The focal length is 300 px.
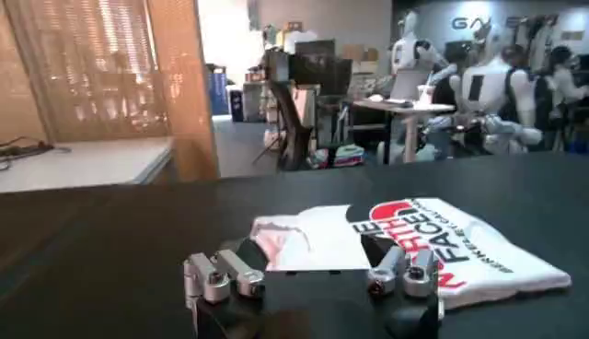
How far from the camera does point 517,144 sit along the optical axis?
182.5cm

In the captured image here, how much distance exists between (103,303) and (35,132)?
1347 millimetres

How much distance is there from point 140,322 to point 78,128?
1.35 metres

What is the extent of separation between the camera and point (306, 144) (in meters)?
1.89

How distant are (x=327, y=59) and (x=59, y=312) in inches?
96.31

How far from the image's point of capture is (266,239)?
427 millimetres

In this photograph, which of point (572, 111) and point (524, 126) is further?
point (572, 111)

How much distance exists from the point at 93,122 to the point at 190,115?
46.6 centimetres

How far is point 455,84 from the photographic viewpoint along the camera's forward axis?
2.23 metres

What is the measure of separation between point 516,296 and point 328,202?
0.995ft

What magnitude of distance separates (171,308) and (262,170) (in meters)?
3.19

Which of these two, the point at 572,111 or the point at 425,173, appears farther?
the point at 572,111

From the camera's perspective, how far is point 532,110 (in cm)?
175.3

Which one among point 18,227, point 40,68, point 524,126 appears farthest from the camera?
point 524,126

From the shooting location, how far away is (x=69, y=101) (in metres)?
1.31

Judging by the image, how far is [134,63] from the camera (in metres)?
1.32

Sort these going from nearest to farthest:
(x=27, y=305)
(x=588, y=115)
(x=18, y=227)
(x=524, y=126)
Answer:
1. (x=27, y=305)
2. (x=18, y=227)
3. (x=524, y=126)
4. (x=588, y=115)

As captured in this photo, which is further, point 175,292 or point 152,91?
point 152,91

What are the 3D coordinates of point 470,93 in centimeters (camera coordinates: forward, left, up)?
(203.8, -120.4, 51.6)

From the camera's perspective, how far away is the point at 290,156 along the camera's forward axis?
195.2cm

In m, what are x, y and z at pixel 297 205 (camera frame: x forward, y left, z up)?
(0.554, -0.009, -0.065)

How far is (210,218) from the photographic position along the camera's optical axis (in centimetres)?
52.3

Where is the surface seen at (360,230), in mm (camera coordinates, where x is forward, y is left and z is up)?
(449, -100, -90)
